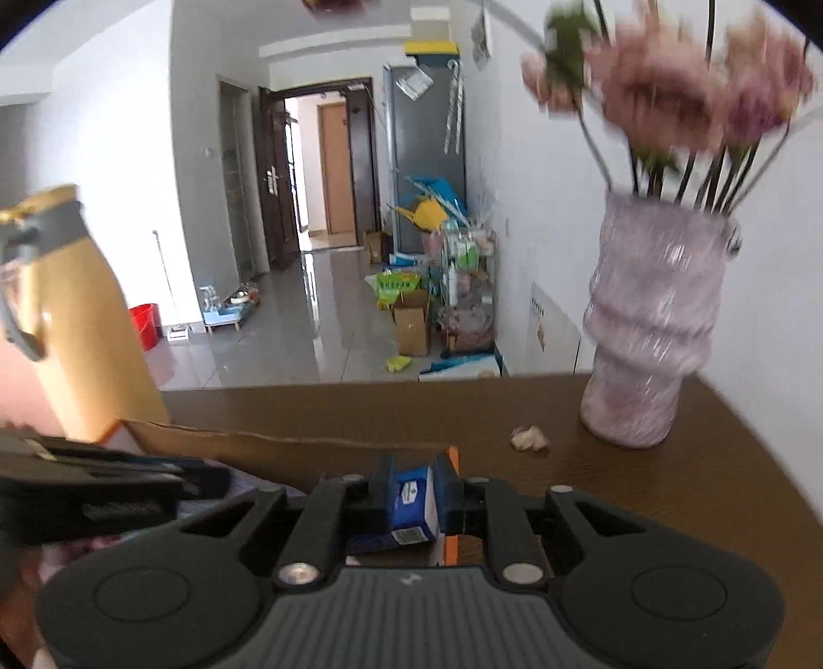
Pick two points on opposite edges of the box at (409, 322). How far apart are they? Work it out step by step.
Real size: about 18.2 cm
Edge pixels: (395, 323), (430, 322)
Size in pixels = sqrt((430 - 395)^2 + (323 - 322)^2) = 35 px
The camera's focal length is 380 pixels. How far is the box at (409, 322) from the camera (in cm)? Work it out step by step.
Depth = focal length * real size / size in pixels = 380 * 18.2 / 35 = 197.6 cm
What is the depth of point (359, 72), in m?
3.37
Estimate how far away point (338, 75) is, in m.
3.38
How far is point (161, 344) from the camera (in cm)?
256.9
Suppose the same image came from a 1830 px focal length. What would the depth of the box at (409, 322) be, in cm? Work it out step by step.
Depth = focal length * real size / size in pixels = 1830 * 18.2 / 35 = 951.6 cm
